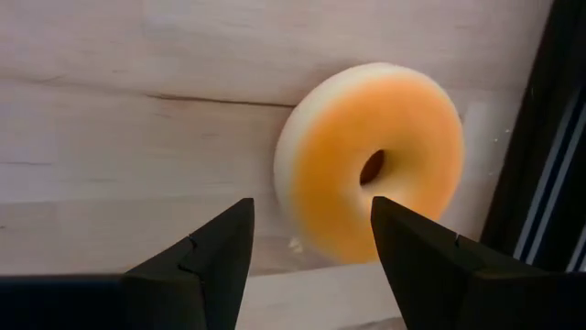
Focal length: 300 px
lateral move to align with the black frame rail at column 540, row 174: Right: 12.5 cm
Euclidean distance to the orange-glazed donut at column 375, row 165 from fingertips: 3.5 cm
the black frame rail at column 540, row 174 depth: 16.1 cm
